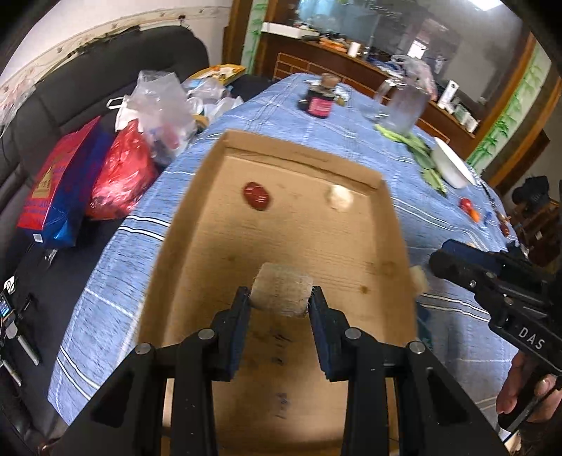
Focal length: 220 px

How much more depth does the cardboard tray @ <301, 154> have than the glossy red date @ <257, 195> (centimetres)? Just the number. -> 3.6
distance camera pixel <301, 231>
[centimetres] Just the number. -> 21.0
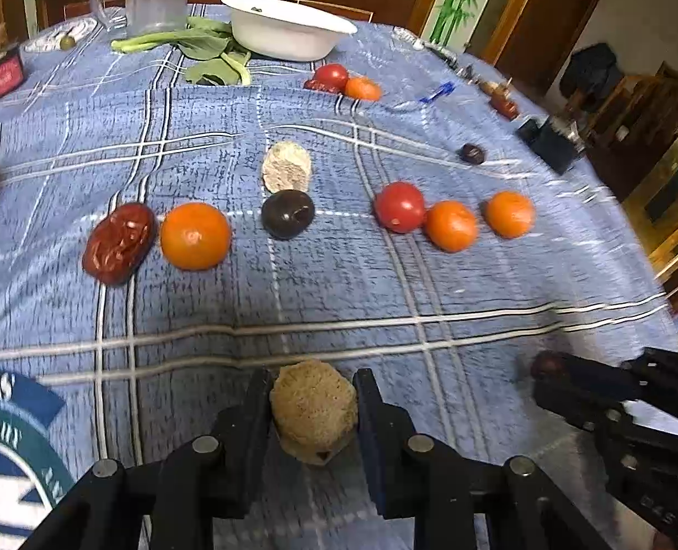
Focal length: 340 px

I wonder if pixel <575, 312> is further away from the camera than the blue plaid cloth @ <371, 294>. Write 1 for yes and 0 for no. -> 1
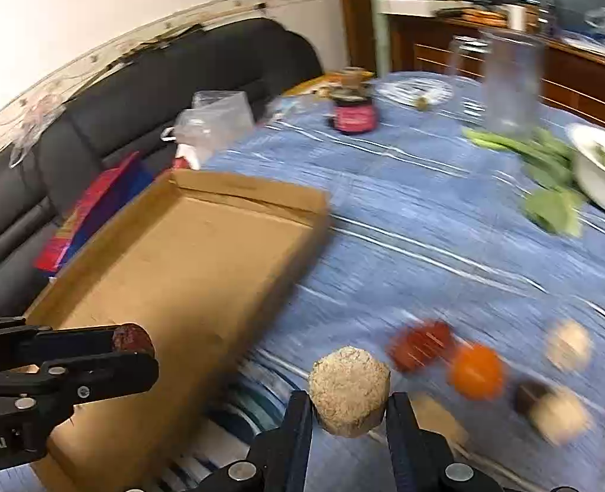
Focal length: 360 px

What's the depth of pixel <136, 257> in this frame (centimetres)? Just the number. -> 34.5
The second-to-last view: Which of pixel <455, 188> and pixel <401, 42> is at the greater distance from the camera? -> pixel <401, 42>
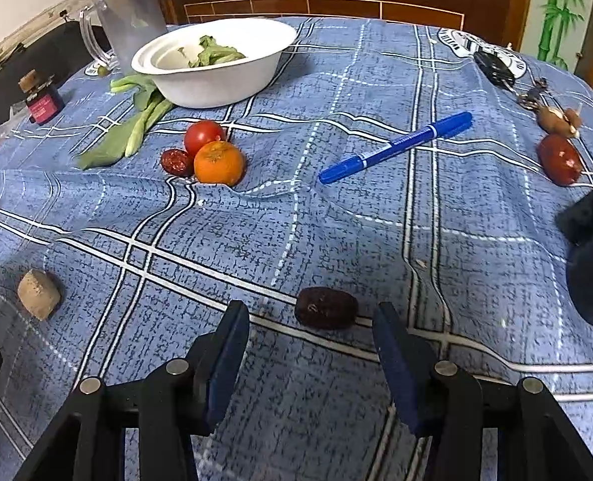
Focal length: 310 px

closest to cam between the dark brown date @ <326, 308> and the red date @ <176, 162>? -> dark brown date
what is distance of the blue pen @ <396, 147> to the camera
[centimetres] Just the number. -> 18.7
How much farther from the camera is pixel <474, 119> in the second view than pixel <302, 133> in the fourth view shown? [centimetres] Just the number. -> 14.4
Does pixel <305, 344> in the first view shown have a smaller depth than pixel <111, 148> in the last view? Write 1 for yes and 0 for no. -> 1
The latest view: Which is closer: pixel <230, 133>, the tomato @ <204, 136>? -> tomato @ <204, 136>
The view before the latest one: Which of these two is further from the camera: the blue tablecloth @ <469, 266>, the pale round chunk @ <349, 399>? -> blue tablecloth
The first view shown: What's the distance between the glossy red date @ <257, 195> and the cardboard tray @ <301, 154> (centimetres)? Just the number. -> 8.1
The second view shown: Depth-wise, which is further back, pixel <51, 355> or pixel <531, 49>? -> pixel <531, 49>
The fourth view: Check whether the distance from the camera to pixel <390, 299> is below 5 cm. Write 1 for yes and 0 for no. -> 0
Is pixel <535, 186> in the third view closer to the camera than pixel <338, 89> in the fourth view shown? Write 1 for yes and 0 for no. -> 0
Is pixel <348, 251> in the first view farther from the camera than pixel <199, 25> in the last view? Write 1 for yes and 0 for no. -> 0
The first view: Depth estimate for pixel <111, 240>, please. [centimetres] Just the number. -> 16.3
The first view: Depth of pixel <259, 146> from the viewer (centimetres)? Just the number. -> 22.9
